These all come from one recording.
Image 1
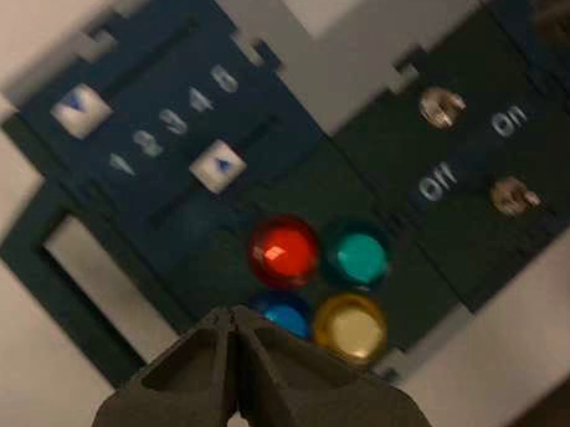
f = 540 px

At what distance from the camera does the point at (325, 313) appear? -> ~24.5 centimeters
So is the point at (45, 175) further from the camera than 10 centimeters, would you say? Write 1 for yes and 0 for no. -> 1
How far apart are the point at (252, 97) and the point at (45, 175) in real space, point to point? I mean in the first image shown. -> ~9.7 centimeters
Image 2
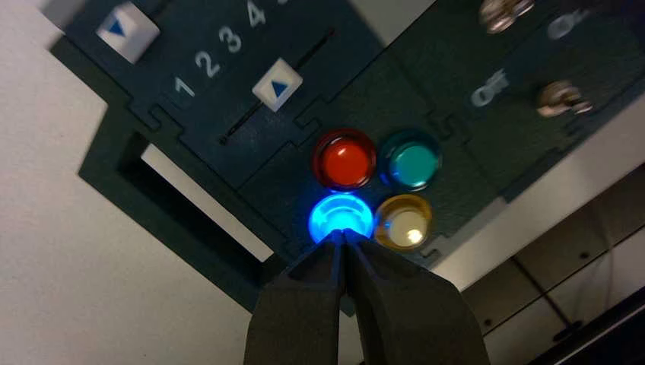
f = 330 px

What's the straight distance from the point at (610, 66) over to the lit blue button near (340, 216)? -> ~15.3 centimeters
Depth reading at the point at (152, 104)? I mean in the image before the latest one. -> ~23.1 centimeters
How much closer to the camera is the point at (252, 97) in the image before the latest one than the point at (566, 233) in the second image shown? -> 13.7 centimeters
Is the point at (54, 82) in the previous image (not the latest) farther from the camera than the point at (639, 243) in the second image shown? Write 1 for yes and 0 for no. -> 0
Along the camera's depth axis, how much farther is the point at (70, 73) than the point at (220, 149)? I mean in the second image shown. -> ~6.3 centimeters
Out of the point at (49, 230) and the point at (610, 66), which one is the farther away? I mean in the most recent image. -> the point at (49, 230)
